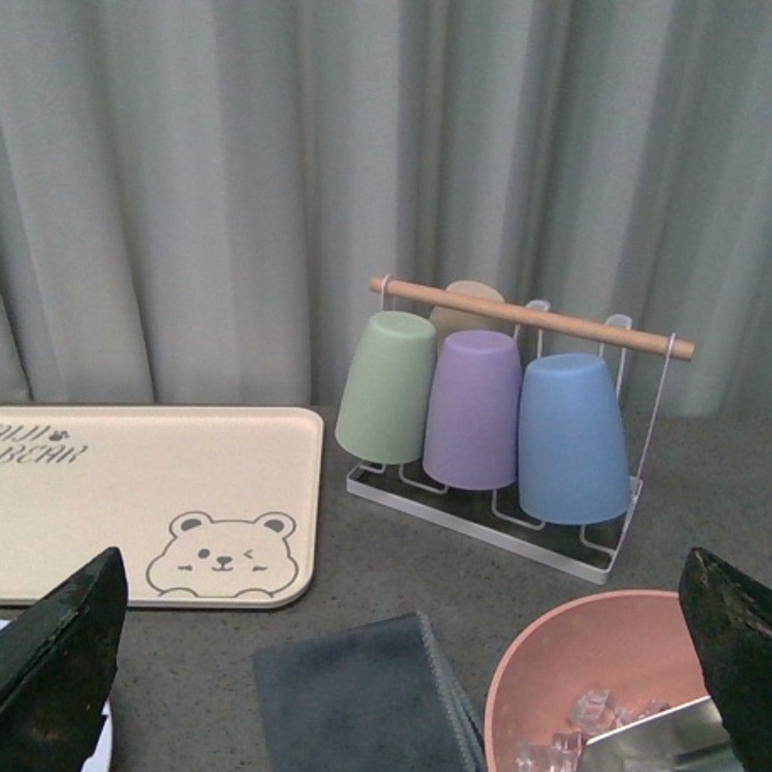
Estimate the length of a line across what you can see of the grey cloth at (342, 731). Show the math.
Physical size ≈ 12.1 cm
Opposite edges: (269, 749), (468, 702)
Size in the image = √((468 − 269)² + (749 − 702)²) = 204 px
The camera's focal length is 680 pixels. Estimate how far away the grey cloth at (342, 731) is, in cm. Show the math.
Distance from the camera = focal length × physical size / size in the image = 680 × 12.1 / 204 = 40.3 cm
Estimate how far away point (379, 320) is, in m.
0.531
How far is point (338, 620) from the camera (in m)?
0.478
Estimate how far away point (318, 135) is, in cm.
62.5
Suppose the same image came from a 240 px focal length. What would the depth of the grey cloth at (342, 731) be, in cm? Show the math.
Distance from the camera = focal length × physical size / size in the image = 240 × 12.1 / 204 = 14.2 cm
